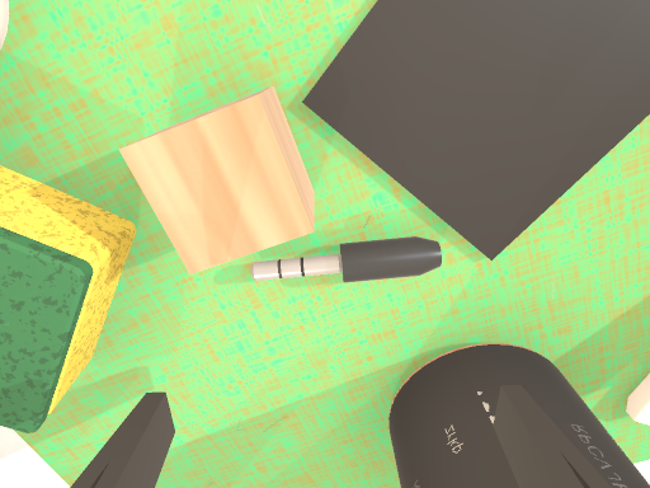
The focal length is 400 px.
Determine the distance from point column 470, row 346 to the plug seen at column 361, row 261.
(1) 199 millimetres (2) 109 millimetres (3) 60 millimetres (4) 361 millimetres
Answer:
3
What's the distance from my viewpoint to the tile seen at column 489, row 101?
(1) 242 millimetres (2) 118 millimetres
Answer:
2
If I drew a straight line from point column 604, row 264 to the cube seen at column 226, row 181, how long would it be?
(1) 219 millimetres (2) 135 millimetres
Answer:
2
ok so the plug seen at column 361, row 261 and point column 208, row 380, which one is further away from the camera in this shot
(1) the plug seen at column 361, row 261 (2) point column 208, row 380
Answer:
2
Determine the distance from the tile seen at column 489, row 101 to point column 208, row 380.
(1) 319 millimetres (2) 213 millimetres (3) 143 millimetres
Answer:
3
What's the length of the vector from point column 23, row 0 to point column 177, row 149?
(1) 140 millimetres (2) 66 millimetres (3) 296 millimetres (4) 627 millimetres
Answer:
2
